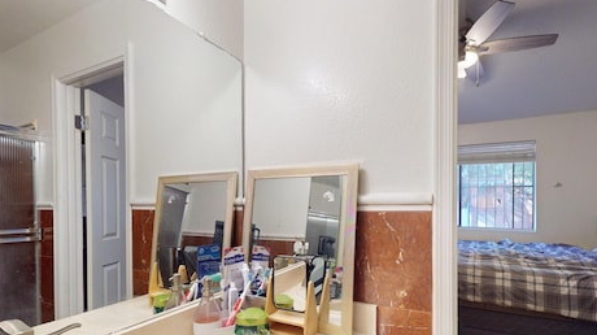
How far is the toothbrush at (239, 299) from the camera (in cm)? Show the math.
Opposite edges: (250, 279), (228, 326)
Actual span across the view: about 16.6 cm
Apparent span = sqrt((250 - 228)^2 + (326 - 279)^2) = 52 px
Focal length: about 300 px
Depth = focal length * actual span / apparent span = 300 * 16.6 / 52 = 95.8 cm
